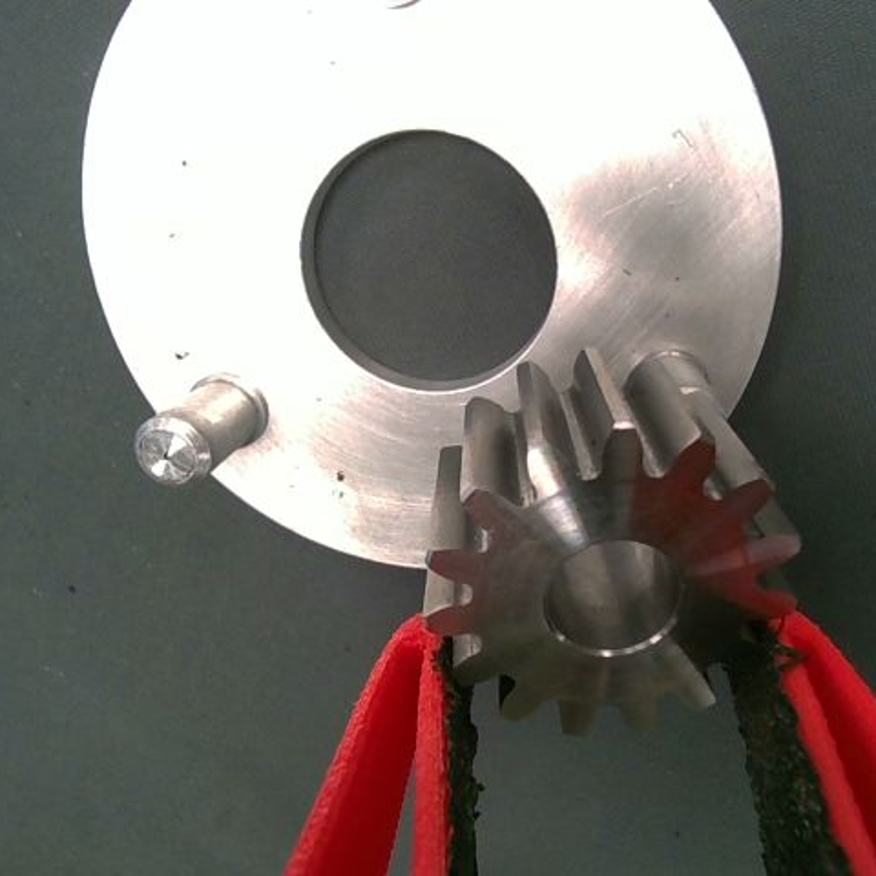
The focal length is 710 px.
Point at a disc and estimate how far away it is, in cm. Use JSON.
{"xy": [619, 104], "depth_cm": 12.4}
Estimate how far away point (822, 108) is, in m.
0.131
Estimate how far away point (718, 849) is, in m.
0.202
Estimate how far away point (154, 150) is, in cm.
13.0
